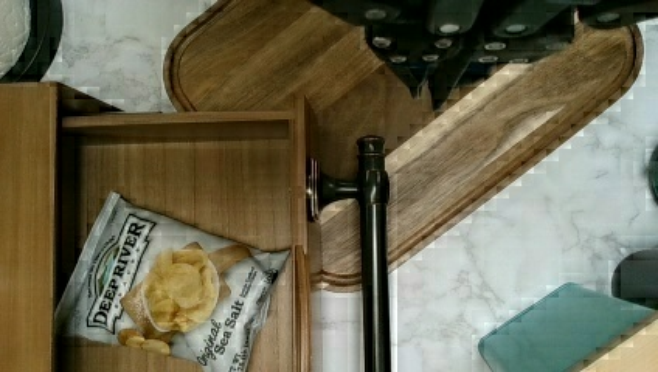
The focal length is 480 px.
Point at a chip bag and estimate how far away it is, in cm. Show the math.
Position in the image: (168, 290)
Edges: (79, 261), (263, 323)
Span in pixels = √((263 - 79)² + (323 - 261)²) = 194 px
True span ≈ 17.6 cm
Distance = focal length · true span / span in pixels = 480 · 17.6 / 194 = 43.5 cm
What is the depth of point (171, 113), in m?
0.37
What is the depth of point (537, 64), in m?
0.45
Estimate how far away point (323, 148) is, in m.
0.46
